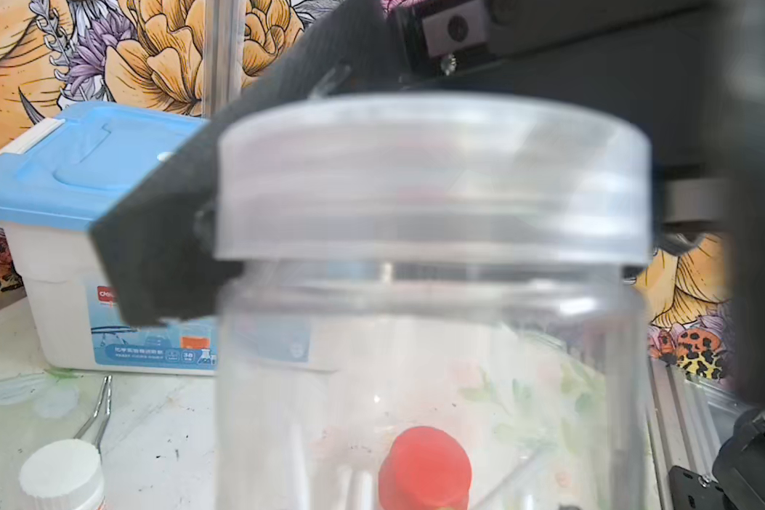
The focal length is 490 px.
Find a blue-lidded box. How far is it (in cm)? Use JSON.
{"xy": [83, 157], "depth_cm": 44.2}
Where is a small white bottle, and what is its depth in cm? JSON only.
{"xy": [59, 477], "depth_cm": 30.7}
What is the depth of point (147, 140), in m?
0.504
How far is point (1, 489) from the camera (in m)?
0.374
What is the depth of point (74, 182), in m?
0.403
